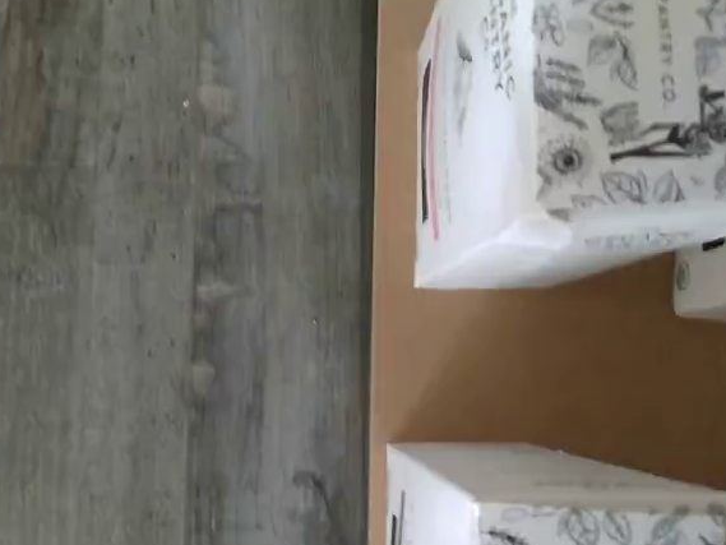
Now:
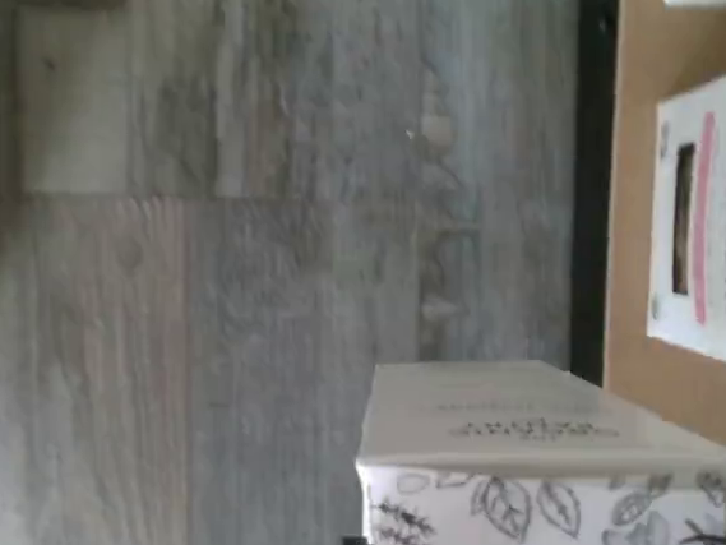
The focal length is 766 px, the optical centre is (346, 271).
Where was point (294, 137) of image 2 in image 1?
[57, 102]
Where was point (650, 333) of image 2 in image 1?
[416, 285]
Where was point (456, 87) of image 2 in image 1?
[235, 58]
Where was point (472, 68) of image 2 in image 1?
[252, 40]
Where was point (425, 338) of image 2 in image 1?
[199, 320]
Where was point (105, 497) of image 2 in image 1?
out of view
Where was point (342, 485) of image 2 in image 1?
[93, 493]
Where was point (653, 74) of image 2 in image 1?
[409, 15]
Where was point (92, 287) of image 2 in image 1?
out of view
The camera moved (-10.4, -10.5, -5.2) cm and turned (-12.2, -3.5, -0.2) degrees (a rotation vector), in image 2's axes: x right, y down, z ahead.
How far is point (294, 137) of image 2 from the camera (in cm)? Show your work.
Same point in image 1: (57, 102)
Lens distortion: small
Without the rotation = (57, 102) rotated by (12.2, 3.5, 0.2) degrees = (91, -75)
Disparity in y = -75 − 137 = -212 px
Pixels from centre = -75 − 271 = -346 px
Depth = (focal length × move down − pixels from centre × move ahead) ÷ disparity = (766 × (-10.5) − (-346) × (-5.2)) ÷ (-212) = (-8043 − 1799.2) ÷ (-212) = -9842.2 ÷ (-212) = 46.4 cm
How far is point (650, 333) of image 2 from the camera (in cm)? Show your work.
Same point in image 1: (416, 285)
Lens distortion: small
Without the rotation = (416, 285) rotated by (12.2, 3.5, 0.2) degrees = (466, 120)
Disparity in y = 120 − 333 = -213 px
Pixels from centre = 120 − 271 = -151 px
Depth = (focal length × move down − pixels from centre × move ahead) ÷ disparity = (766 × (-10.5) − (-151) × (-5.2)) ÷ (-213) = (-8043 − 785.2) ÷ (-213) = -8828.2 ÷ (-213) = 41.4 cm
